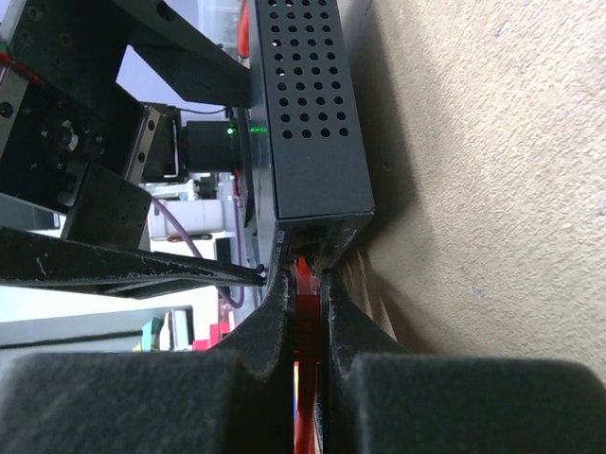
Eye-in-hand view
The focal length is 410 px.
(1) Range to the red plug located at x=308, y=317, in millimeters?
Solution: 99
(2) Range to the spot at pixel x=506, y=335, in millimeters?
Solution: 84
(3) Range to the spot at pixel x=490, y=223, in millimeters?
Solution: 87
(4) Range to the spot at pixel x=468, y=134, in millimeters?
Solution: 92
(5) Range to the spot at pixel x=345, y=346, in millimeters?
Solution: 78
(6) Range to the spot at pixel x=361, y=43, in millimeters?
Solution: 149
